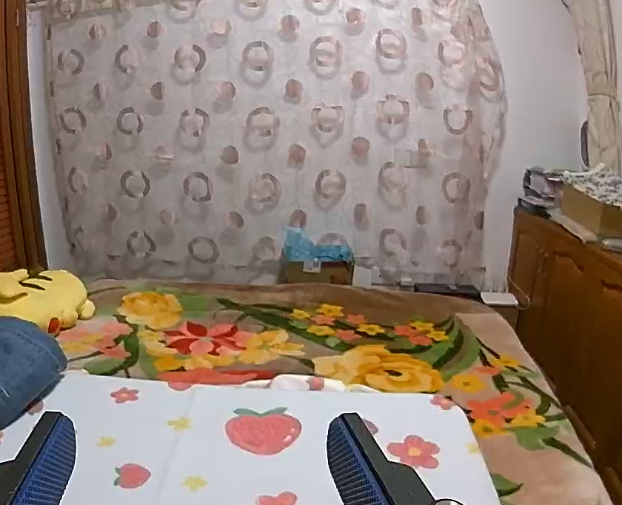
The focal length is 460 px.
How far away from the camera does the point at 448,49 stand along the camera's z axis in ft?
6.068

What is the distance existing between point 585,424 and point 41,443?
1602mm

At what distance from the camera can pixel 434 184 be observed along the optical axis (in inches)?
78.18

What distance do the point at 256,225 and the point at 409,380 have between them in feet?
3.995

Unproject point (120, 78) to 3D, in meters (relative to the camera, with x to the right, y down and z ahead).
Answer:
(-0.803, -0.802, 1.884)

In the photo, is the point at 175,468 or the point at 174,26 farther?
the point at 174,26

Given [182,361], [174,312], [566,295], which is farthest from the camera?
[566,295]

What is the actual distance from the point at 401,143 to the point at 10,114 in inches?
58.56

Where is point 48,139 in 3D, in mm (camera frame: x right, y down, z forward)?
(-1209, -573, 1951)

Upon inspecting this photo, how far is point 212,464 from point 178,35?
1.924 meters

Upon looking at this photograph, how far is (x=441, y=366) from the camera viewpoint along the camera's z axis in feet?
3.423

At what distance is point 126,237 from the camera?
204.9 centimetres

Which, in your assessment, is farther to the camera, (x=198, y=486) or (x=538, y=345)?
(x=538, y=345)

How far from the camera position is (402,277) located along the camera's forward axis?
2.055m

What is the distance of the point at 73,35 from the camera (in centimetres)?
183.0

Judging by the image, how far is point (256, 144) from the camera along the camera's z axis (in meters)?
1.968

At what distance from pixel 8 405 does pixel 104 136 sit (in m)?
1.833

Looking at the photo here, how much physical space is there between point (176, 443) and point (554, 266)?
5.481 ft

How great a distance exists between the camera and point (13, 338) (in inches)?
16.58

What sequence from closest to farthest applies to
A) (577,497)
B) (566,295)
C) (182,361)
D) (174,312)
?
(577,497), (182,361), (174,312), (566,295)

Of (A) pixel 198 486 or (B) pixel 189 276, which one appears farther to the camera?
(B) pixel 189 276

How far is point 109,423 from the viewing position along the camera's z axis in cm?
39.2

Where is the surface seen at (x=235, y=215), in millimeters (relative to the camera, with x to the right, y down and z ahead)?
(-325, -163, 2029)
